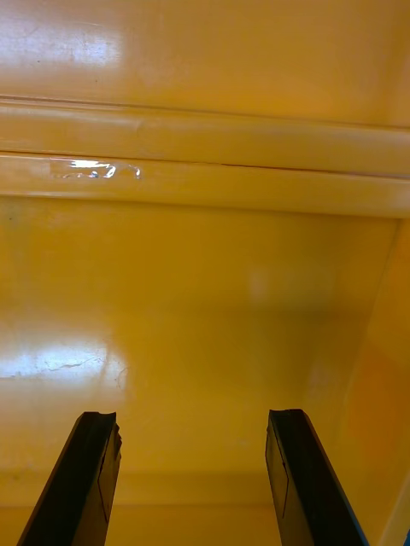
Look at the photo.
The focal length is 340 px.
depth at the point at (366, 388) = 22.8 centimetres
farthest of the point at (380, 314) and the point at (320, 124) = the point at (380, 314)
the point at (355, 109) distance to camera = 17.2 centimetres
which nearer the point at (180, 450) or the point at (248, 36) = the point at (248, 36)
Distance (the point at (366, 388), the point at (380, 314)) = 5.5 centimetres
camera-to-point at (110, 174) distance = 12.6 centimetres
